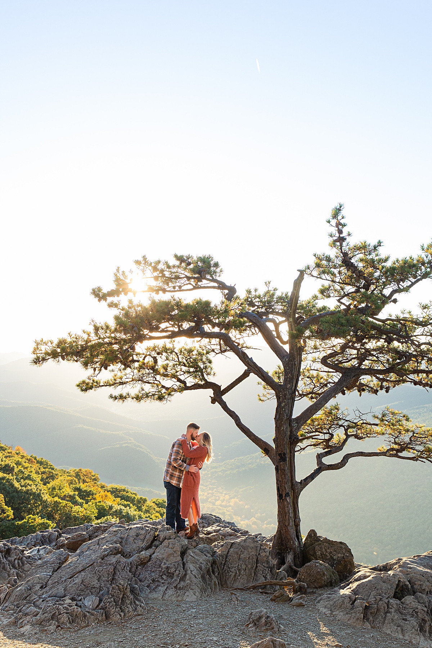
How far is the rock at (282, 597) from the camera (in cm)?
626.6
